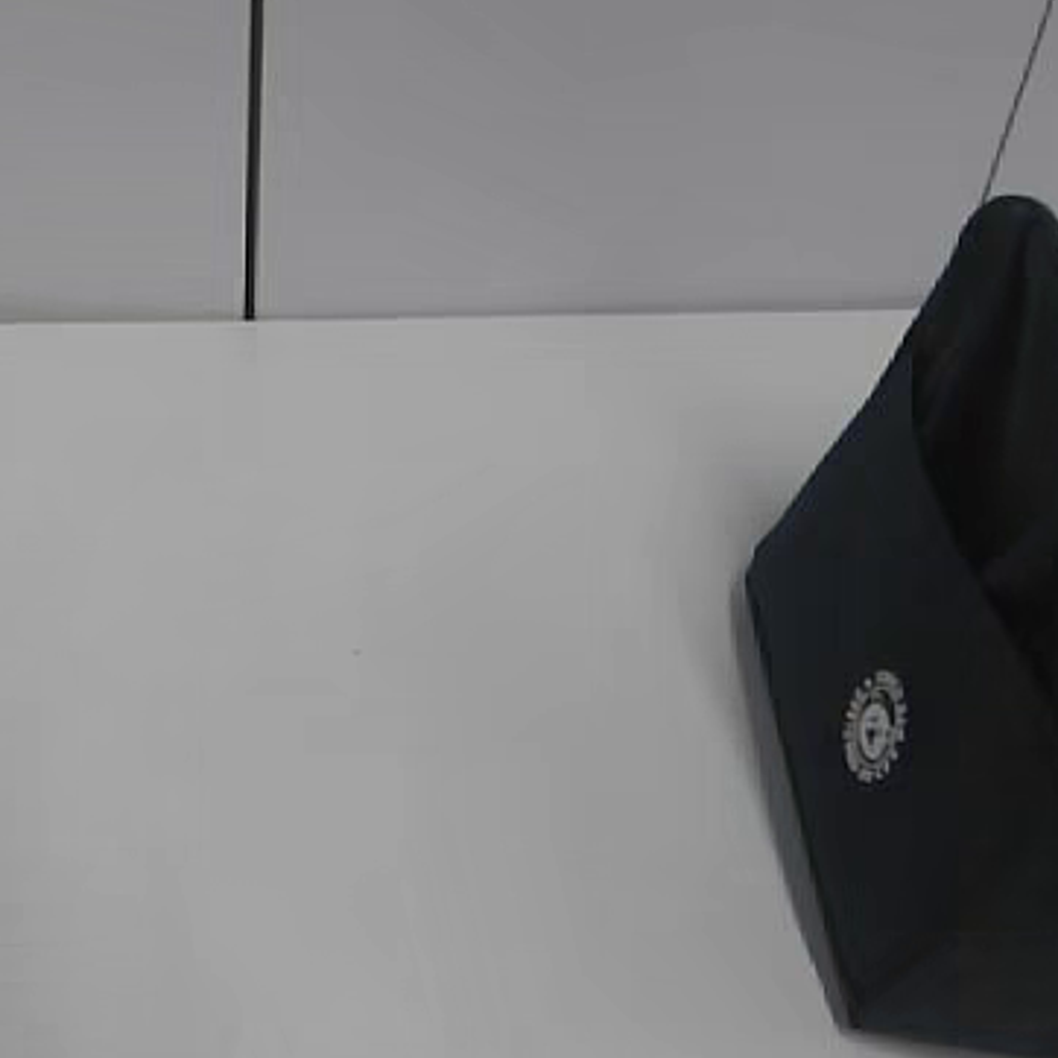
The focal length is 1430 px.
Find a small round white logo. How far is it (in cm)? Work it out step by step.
Location: (875, 714)
Endpoints: (873, 676), (873, 781)
Size in the image = 781 - 676 = 105 px
Real size ≈ 2.9 cm
Depth = focal length × real size / size in the image = 1430 × 2.9 / 105 = 39.5 cm
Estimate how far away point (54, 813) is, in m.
0.414
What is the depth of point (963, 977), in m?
0.354
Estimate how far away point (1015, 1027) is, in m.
0.364
